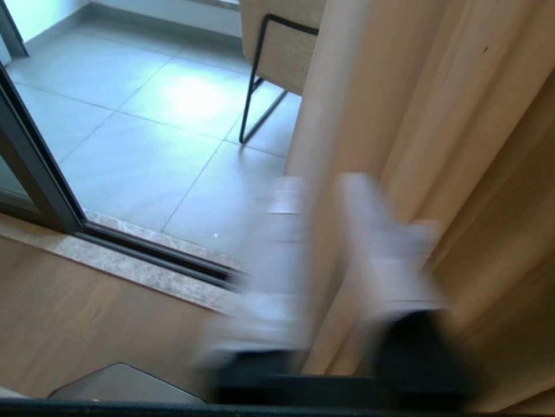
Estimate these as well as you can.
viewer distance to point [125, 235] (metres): 1.4
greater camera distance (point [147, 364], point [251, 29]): point [251, 29]
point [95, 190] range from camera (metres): 1.6
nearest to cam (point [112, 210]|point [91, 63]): point [112, 210]
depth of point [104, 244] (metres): 1.4
